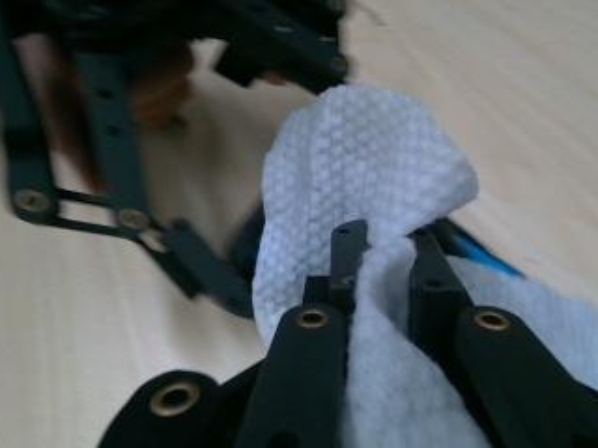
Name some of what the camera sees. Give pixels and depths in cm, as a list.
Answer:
- wipe [363, 187]: 9.8 cm

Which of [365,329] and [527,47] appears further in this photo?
[527,47]

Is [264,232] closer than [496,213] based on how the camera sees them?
Yes

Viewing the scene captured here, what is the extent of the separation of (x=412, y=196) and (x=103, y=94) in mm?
86

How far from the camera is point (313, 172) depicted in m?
0.100

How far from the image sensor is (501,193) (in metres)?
0.164

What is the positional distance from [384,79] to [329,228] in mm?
148

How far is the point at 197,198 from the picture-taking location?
0.183m

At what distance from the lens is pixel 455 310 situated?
0.071 meters

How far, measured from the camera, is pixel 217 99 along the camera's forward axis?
223mm

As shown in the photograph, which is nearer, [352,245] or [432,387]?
[432,387]

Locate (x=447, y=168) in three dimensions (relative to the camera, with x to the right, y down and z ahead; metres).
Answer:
(0.035, -0.013, 0.092)

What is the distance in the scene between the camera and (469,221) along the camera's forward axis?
6.23 inches

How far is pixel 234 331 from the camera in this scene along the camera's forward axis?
14.5 centimetres

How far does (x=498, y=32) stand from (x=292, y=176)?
0.202 meters

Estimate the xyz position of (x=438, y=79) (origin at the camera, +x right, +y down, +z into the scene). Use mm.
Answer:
(75, -78, 212)

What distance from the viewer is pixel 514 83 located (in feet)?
0.669

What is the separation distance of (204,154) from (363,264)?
0.453 ft
